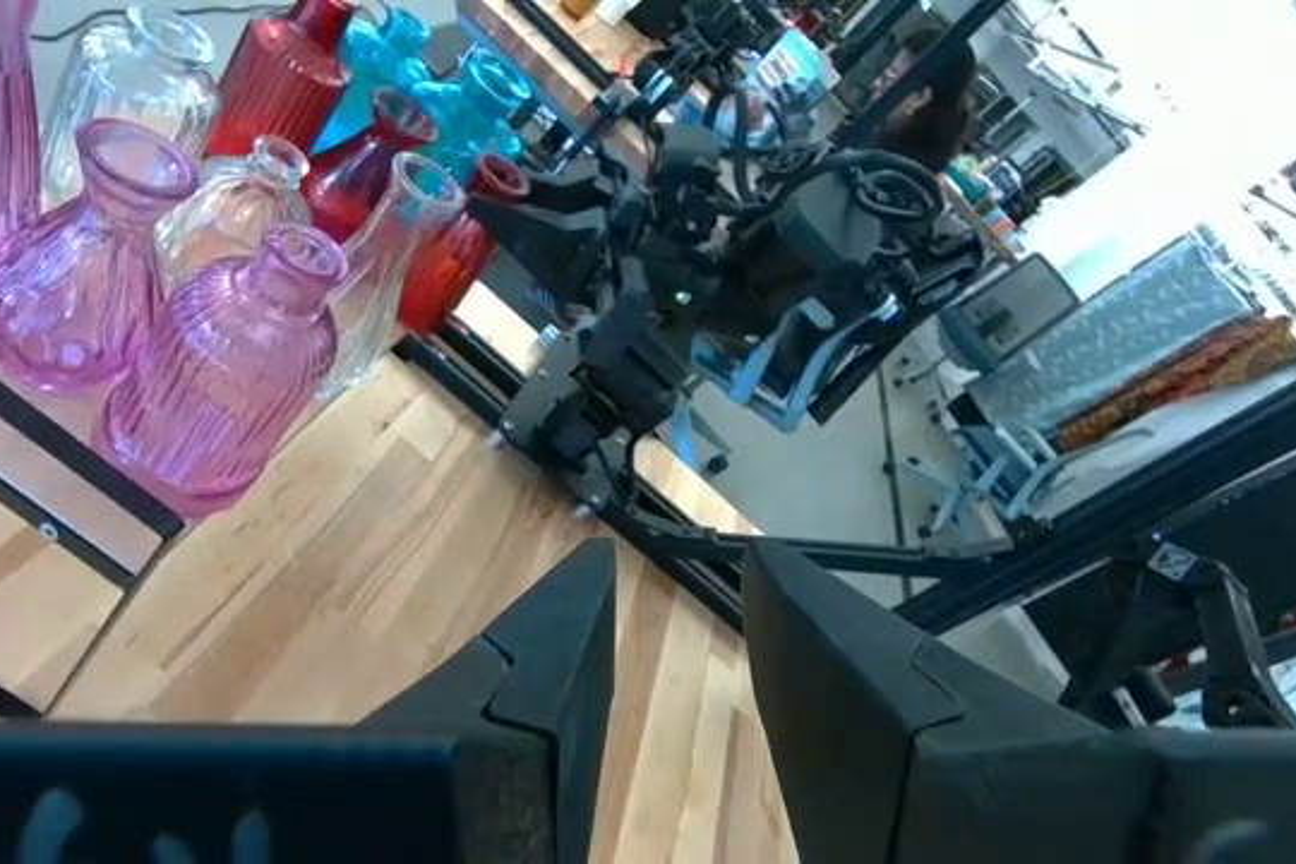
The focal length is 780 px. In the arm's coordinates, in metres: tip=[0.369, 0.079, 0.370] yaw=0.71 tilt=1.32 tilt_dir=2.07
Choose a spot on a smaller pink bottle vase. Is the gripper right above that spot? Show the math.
Smaller pink bottle vase: at (73, 291)
Going straight down, the gripper lands: below the picture
Offset right in the picture: about -0.133 m
Offset up in the picture: about 0.177 m
Picture right, in the arm's axes = (cos(yaw), sin(yaw)) = (cos(0.71), sin(0.71)) = (0.758, 0.652)
Picture up, in the arm's axes = (-sin(yaw), cos(yaw)) = (-0.652, 0.758)
Move = offset right * picture right + offset up * picture up = -0.133 * (0.758, 0.652) + 0.177 * (-0.652, 0.758) = (-0.216, 0.047) m
New position = tip + move = (0.369, 0.079) + (-0.216, 0.047) = (0.153, 0.126) m
Distance to move = sqrt((-0.216)^2 + 0.047^2) = 0.221 m
Lined up (within 0.02 m)? 0.221 >= 0.02, so no
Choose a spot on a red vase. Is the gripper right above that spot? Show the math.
Red vase: at (452, 255)
Going straight down, the gripper lands: below the picture
Offset right in the picture: about -0.012 m
Offset up in the picture: about 0.349 m
Picture right, in the arm's axes = (cos(yaw), sin(yaw)) = (cos(0.71), sin(0.71)) = (0.758, 0.652)
Picture up, in the arm's axes = (-sin(yaw), cos(yaw)) = (-0.652, 0.758)
Move = offset right * picture right + offset up * picture up = -0.012 * (0.758, 0.652) + 0.349 * (-0.652, 0.758) = (-0.237, 0.257) m
New position = tip + move = (0.369, 0.079) + (-0.237, 0.257) = (0.132, 0.336) m
Distance to move = sqrt((-0.237)^2 + 0.257^2) = 0.350 m
Lined up (within 0.02 m)? 0.350 >= 0.02, so no
